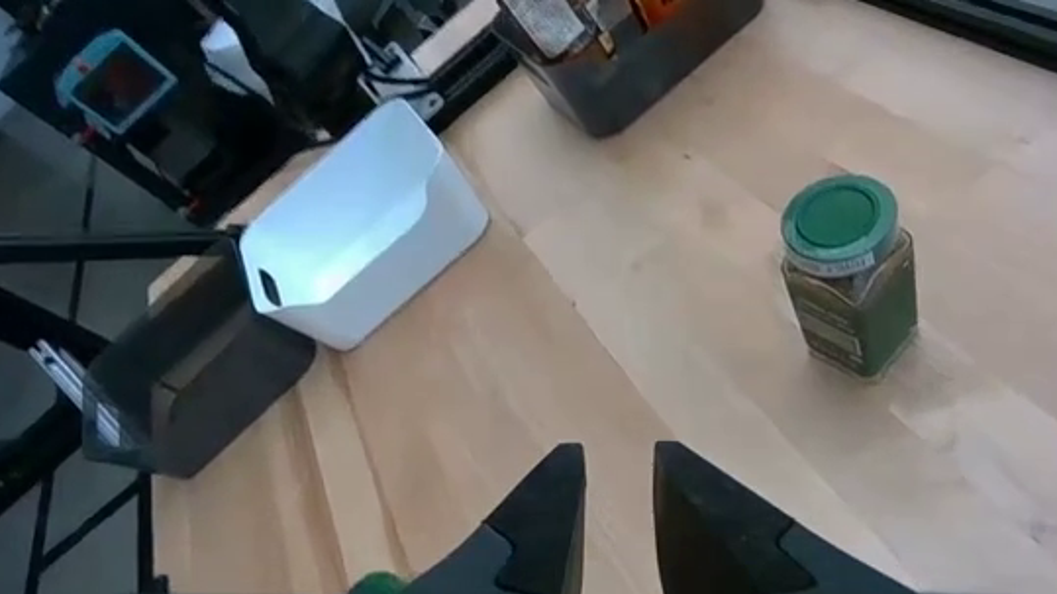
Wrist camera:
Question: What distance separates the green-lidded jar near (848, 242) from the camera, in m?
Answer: ~0.250 metres

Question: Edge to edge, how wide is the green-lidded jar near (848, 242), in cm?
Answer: ~5.3 centimetres

